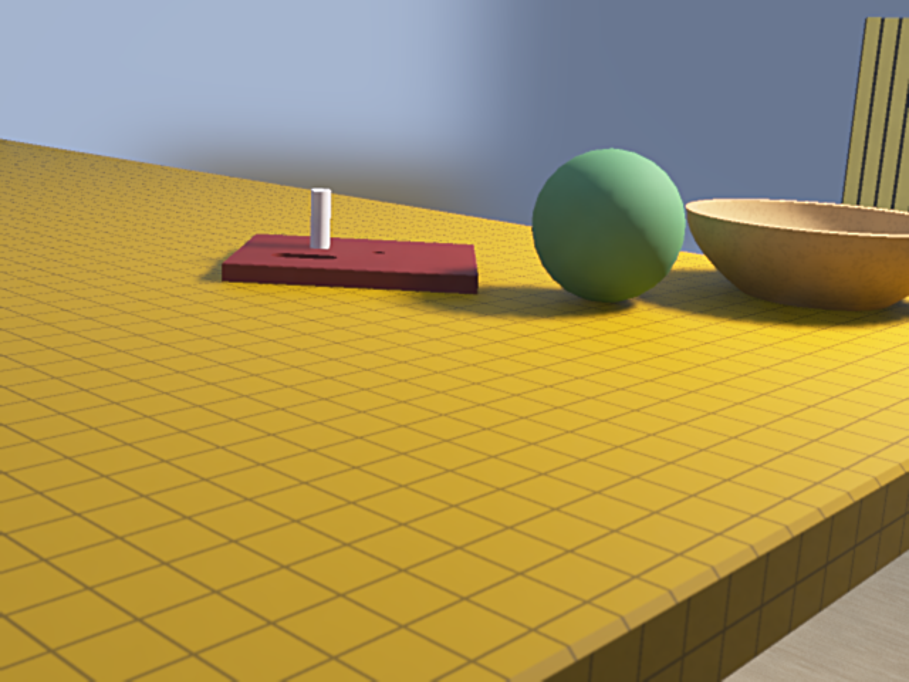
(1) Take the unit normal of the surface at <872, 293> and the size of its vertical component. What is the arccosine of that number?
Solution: 42°
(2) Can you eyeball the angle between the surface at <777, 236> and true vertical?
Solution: 10°
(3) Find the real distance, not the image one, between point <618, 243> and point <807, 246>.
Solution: 0.084 m
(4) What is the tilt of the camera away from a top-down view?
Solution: 77°
